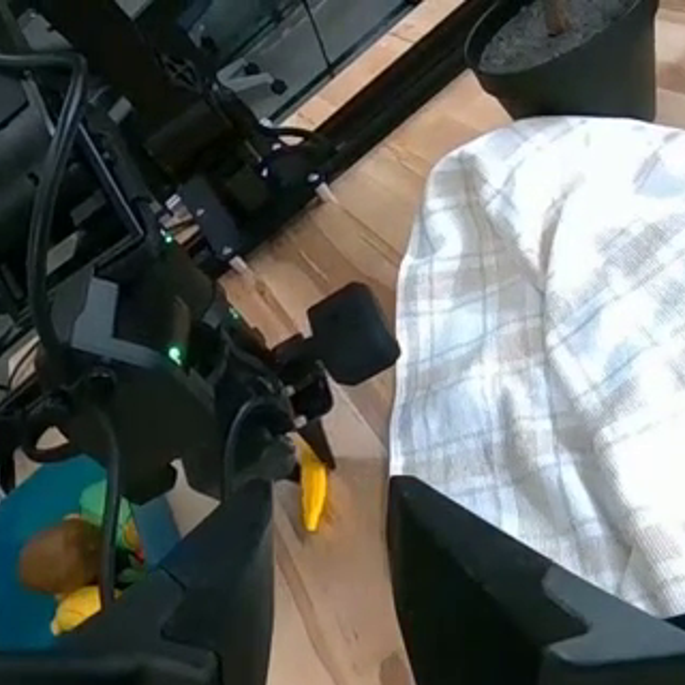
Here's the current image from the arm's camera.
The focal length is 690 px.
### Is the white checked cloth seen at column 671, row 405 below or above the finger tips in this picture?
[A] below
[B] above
[B] above

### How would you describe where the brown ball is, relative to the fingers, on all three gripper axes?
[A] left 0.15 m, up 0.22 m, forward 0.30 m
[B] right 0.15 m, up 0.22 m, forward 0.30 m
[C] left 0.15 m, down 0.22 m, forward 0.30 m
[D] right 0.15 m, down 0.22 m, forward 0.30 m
[C] left 0.15 m, down 0.22 m, forward 0.30 m

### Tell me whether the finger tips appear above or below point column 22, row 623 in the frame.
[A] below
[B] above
[B] above

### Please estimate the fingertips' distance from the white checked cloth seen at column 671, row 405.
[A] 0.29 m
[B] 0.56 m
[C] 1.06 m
[A] 0.29 m

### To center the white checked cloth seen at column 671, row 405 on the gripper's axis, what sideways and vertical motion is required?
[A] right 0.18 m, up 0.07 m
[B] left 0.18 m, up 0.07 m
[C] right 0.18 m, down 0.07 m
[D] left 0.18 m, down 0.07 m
[C] right 0.18 m, down 0.07 m

